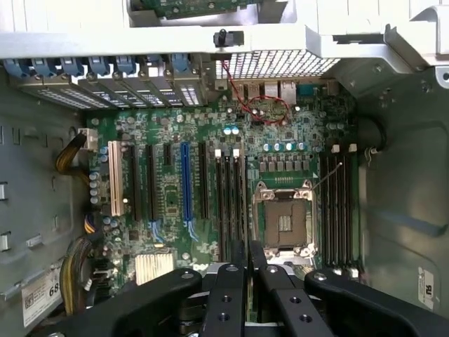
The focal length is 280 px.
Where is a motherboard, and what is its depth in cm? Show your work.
Position in the image: (189, 180)
Endpoints: (91, 203), (356, 170)
Apparent size = √((356 − 91)² + (203 − 170)²) = 267 px
Real size ≈ 31.9 cm
Distance from the camera = focal length × real size ÷ apparent size = 280 × 31.9 ÷ 267 = 33.5 cm
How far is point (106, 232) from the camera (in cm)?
33.1
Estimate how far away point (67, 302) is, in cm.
25.2
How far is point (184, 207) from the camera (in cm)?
32.7
